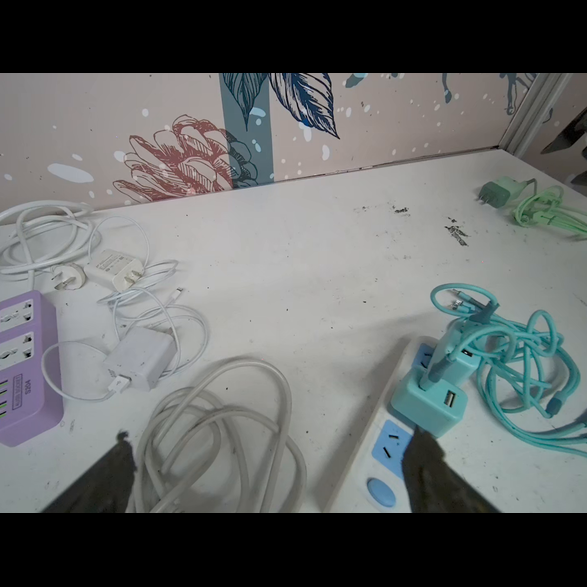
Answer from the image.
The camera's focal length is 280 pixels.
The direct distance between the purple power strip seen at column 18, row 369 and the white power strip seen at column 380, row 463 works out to 33.8 cm.
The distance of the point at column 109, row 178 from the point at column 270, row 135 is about 30.9 cm.
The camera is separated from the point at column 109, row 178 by 47.3 cm.
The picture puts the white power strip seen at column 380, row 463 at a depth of 22.3 cm.
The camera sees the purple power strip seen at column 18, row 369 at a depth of 24.1 cm.
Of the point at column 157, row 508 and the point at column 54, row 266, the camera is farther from the point at column 54, row 266.
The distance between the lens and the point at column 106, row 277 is 32.7 cm.
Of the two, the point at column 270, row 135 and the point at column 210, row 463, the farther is the point at column 270, row 135.
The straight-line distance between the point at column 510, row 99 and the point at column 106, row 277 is 84.7 cm.
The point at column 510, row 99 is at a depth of 64.0 cm.
